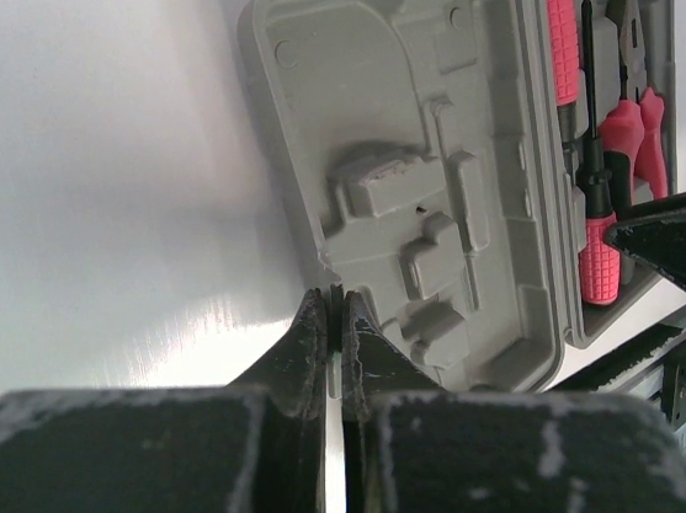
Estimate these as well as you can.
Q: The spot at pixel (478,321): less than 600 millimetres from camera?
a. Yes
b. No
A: a. Yes
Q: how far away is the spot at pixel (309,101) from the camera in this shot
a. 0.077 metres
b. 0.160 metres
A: b. 0.160 metres
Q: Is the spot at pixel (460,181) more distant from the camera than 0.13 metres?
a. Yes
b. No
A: a. Yes
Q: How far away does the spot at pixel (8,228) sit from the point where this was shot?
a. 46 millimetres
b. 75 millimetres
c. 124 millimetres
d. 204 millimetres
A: c. 124 millimetres
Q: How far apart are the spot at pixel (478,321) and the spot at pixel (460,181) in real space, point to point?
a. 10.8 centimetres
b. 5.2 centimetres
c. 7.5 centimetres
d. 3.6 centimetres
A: c. 7.5 centimetres
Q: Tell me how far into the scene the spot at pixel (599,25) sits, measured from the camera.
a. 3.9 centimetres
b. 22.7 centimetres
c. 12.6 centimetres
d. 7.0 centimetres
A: b. 22.7 centimetres
